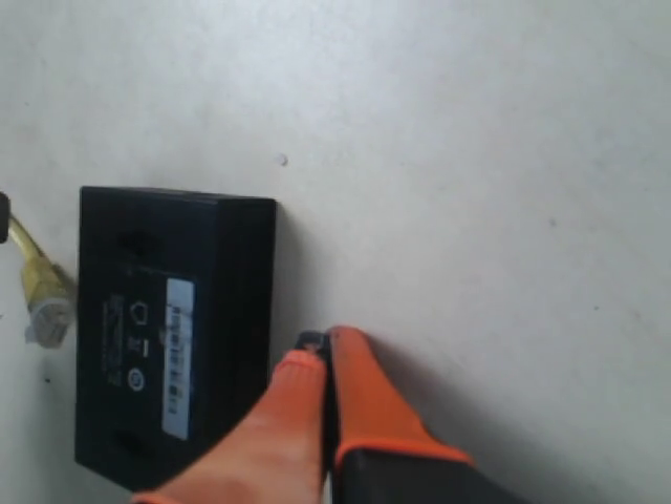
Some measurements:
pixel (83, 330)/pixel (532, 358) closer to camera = Pixel (532, 358)
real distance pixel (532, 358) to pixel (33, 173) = 18.8 centimeters
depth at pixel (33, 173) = 20.0 centimeters
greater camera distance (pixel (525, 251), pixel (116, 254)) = Pixel (116, 254)
